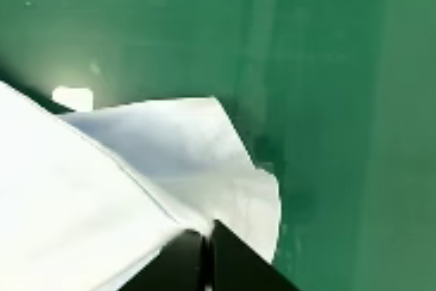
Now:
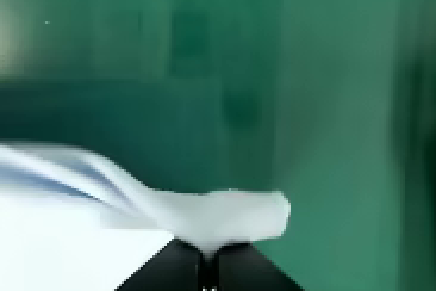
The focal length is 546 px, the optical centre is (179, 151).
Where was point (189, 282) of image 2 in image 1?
on the gripper
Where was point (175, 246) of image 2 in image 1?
on the gripper
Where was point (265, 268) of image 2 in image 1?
on the gripper
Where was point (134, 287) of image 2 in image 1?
on the gripper
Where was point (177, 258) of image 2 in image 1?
on the gripper
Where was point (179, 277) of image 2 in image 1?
on the gripper
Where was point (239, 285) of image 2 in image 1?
on the gripper
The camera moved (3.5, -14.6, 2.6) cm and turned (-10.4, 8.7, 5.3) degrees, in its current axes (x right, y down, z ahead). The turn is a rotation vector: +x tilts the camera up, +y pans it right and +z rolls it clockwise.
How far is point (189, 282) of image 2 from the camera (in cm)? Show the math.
Match in image 1: it moves with the camera, so can't triangulate
Depth by eye ≈ 12.7 cm
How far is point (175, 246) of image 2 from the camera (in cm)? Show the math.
Match in image 1: it moves with the camera, so can't triangulate
Depth by eye ≈ 14.3 cm
